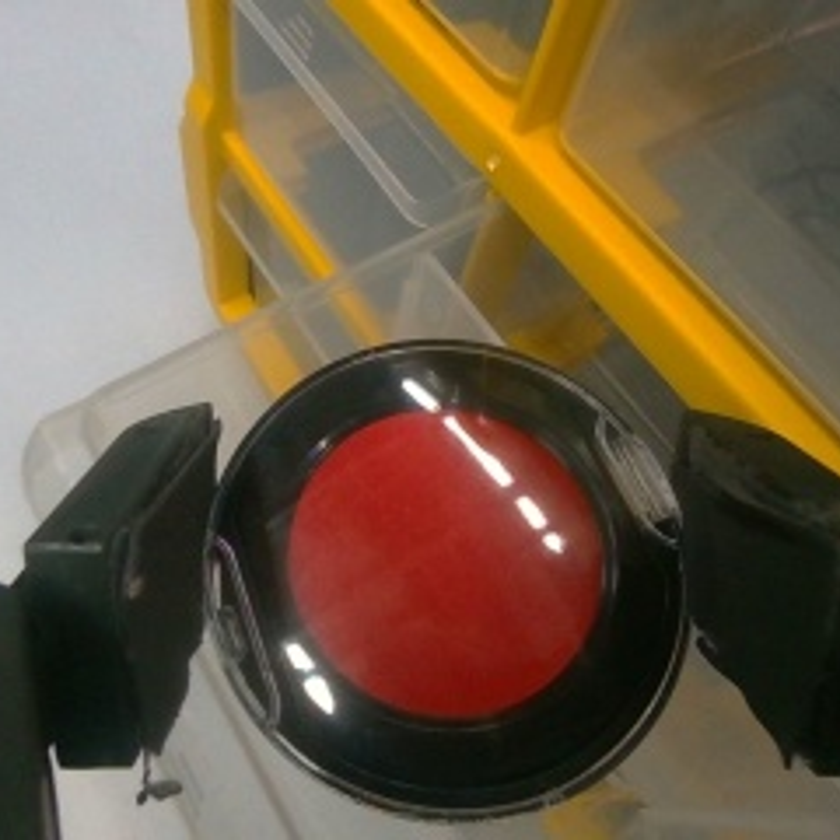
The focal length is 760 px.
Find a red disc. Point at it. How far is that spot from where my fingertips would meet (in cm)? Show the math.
Where the fingertips would meet: pixel (426, 463), depth ≈ 11.2 cm
Red disc: pixel (446, 547), depth ≈ 8.2 cm
Forward = object depth − fingertip depth = 8.2 − 11.2 = -3.0 cm
Right of the fingertips ≈ 0.0 cm
Down from the fingertips ≈ 0.7 cm
Total distance = √(forward² + right² + down²) = √((-3.0)² + 0.0² + 0.7²) = 3.1 cm
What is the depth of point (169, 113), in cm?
43.2
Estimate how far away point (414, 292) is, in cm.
14.6
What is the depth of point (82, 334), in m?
0.357
